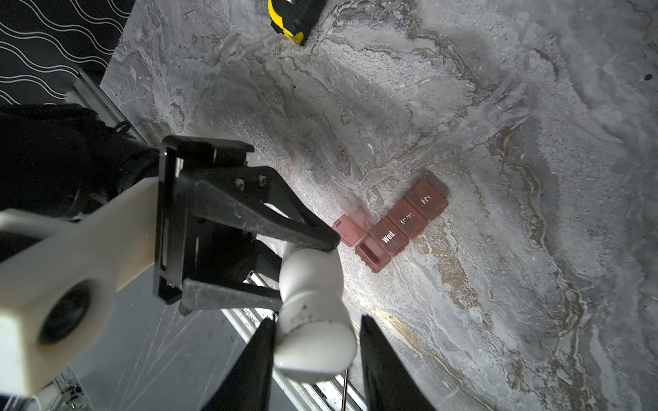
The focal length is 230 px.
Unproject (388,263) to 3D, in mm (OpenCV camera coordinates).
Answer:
(90, 77, 292)

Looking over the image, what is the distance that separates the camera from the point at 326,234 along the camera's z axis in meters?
0.128

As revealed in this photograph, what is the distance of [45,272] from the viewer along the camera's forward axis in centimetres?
7.1

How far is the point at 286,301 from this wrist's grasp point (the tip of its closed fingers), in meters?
0.016

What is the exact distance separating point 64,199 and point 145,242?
64 millimetres

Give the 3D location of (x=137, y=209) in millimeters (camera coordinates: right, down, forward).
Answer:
(-94, 5, 120)

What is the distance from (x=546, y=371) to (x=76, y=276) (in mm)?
389

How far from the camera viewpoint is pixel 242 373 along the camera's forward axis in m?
0.065

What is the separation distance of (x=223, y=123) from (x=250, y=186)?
27.9cm

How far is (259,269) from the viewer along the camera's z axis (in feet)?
0.577

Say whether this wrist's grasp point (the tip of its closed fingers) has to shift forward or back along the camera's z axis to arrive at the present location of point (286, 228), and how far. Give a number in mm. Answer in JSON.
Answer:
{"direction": "forward", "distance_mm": 27}

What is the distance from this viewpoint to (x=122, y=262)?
0.115m

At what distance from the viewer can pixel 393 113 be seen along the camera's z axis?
0.288 m

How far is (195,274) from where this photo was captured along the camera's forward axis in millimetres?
137

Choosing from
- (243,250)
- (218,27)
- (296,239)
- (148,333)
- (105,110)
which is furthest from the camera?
(105,110)

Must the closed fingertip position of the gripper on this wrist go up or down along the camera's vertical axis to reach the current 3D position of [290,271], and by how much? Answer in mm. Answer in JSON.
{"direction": "up", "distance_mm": 17}

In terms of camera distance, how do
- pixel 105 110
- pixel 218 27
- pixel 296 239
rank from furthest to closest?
pixel 105 110
pixel 218 27
pixel 296 239

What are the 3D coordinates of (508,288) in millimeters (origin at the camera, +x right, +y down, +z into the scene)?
(208, 91, 252)

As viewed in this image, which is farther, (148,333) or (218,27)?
(148,333)

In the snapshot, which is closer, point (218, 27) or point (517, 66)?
point (517, 66)

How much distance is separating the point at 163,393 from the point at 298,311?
511 millimetres

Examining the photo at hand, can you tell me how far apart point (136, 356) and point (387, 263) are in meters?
0.500

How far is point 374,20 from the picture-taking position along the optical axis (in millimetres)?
293

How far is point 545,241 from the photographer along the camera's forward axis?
0.240 metres

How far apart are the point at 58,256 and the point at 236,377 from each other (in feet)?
0.231

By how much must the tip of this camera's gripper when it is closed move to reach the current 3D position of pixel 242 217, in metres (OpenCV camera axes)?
(-0.039, -0.042, 0.026)

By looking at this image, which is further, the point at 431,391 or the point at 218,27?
the point at 218,27
